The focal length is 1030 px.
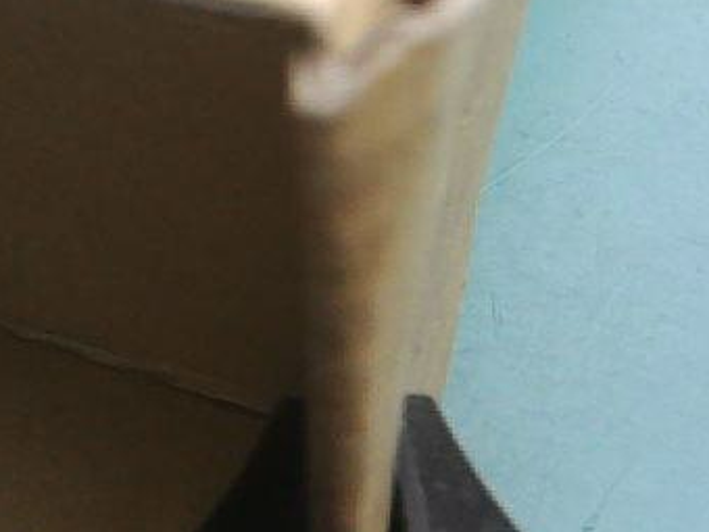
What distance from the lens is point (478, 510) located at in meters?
0.094

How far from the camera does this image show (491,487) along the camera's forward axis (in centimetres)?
24.0

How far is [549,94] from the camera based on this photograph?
0.295 m

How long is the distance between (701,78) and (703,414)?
104mm

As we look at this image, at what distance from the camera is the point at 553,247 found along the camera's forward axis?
10.67 inches

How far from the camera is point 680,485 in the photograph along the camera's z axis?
24.2cm

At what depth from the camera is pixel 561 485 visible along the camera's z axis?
24.1 centimetres

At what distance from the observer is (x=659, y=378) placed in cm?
25.5

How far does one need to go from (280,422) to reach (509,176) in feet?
0.596

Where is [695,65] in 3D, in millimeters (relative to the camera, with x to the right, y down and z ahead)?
(100, -59, 302)

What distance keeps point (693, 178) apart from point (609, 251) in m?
0.035

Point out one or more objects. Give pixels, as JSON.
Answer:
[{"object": "upright wall", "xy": [370, 272]}]

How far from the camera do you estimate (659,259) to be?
0.271 m

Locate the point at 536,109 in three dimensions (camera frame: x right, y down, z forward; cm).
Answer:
(5.2, -4.5, 29.2)
